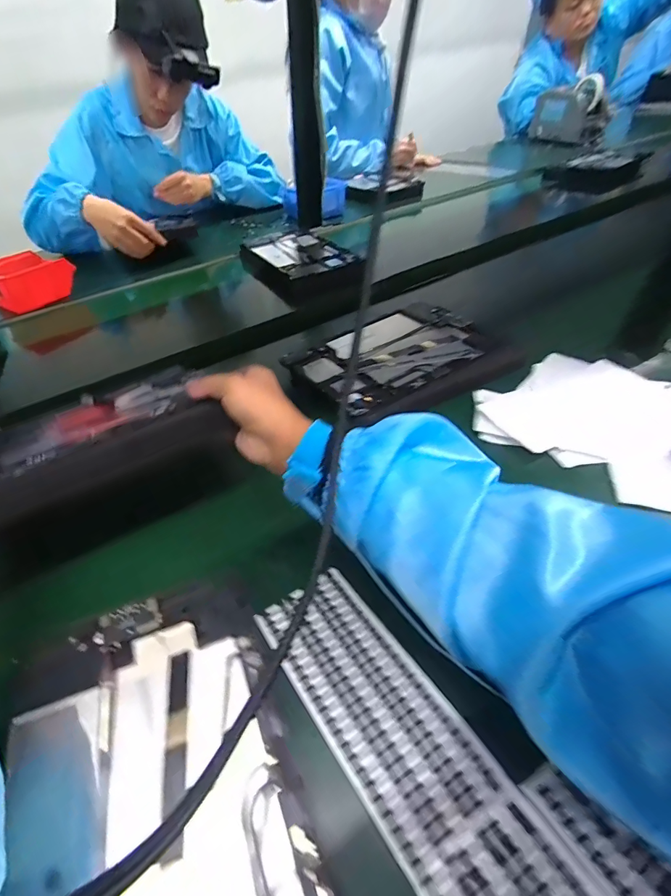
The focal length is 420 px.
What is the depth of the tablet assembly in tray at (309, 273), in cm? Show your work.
Edges: (254, 278), (354, 253)
True span: about 19.6 cm
Span in the image = sqrt((354 - 254)^2 + (278 - 253)^2) = 103 px
Depth = focal length * true span / span in the image = 420 * 19.6 / 103 = 79.9 cm
